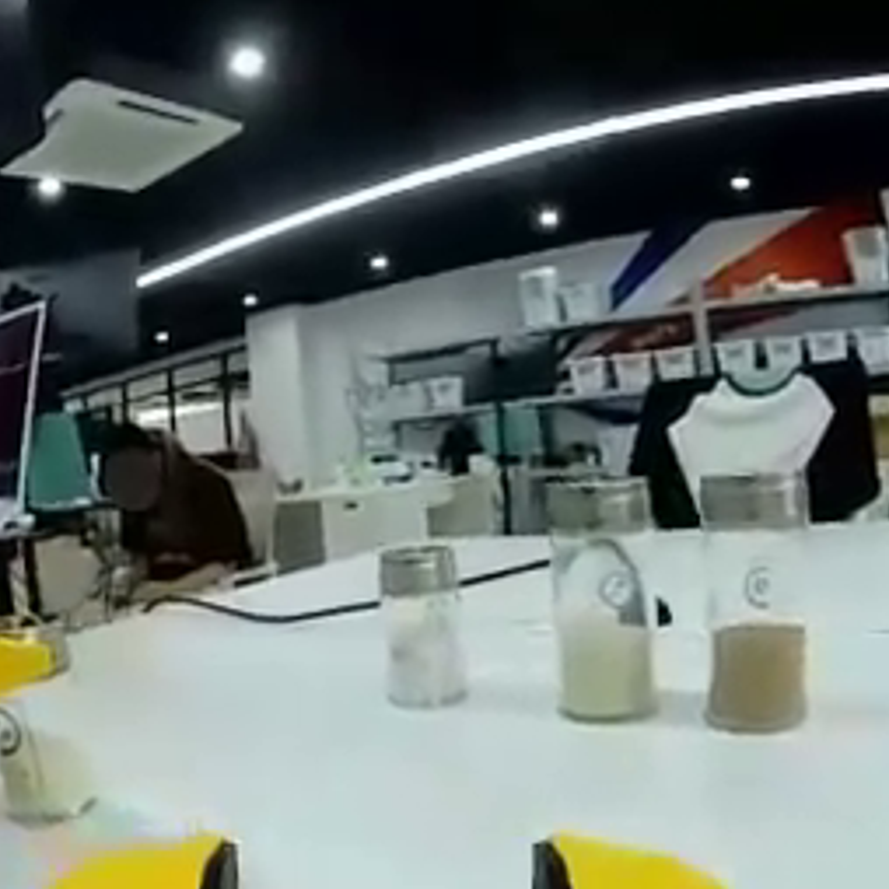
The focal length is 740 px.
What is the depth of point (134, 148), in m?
3.068
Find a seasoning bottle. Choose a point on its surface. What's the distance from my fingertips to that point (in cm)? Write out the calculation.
Where the fingertips would meet: at (445, 816), depth: about 12.8 cm
Seasoning bottle: at (596, 516), depth: about 35.2 cm
Forward = object depth - fingertip depth = 35.2 - 12.8 = 22.4 cm
Right of the fingertips: about 9.3 cm
Down from the fingertips: about -5.5 cm
Straight-line distance = sqrt(forward^2 + right^2 + down^2) = sqrt(22.4^2 + 9.3^2 + (-5.5)^2) = 24.9 cm
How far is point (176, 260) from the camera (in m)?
4.875
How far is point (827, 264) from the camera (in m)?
4.249
